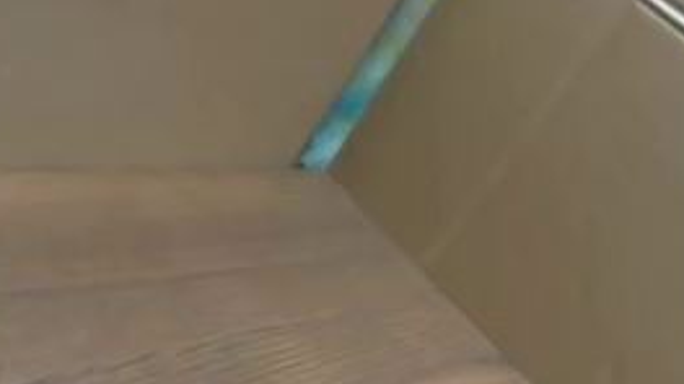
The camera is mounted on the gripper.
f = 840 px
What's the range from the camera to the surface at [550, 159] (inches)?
40.9

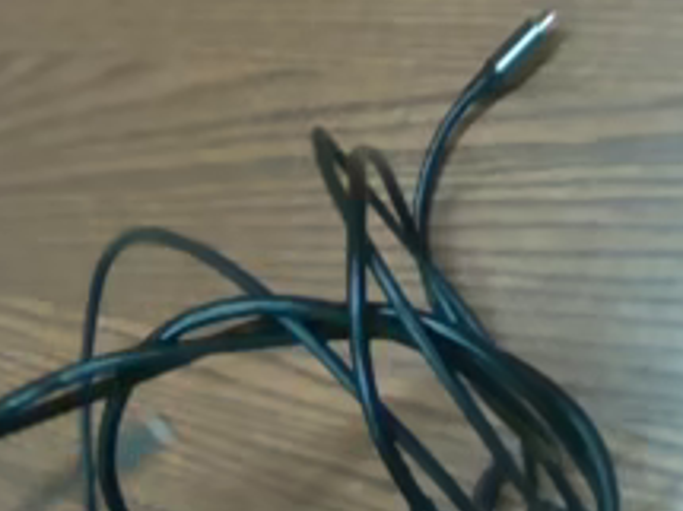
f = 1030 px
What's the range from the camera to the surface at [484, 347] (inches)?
14.5

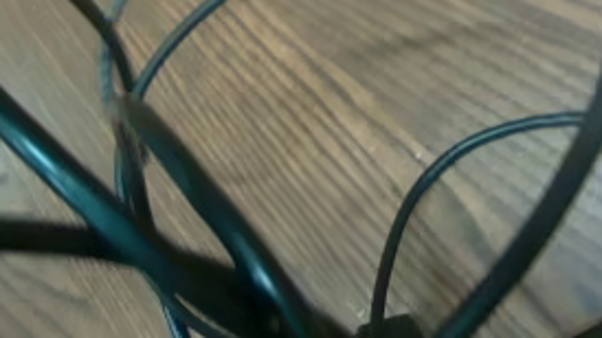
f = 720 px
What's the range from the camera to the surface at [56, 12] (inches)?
15.6

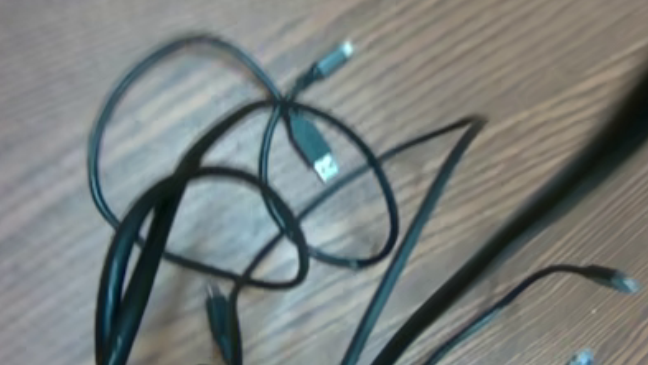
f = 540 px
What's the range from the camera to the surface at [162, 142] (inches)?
12.4

